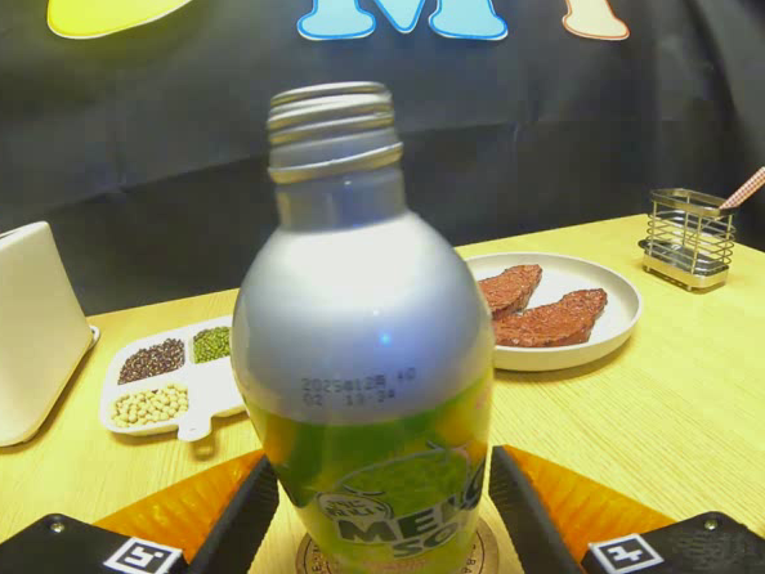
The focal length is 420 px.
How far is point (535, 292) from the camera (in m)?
0.39
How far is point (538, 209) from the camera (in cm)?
67.1
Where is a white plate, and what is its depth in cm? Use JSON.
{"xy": [571, 273], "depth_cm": 41.8}
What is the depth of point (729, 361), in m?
0.25
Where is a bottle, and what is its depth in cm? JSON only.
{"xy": [358, 324], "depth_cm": 7.9}
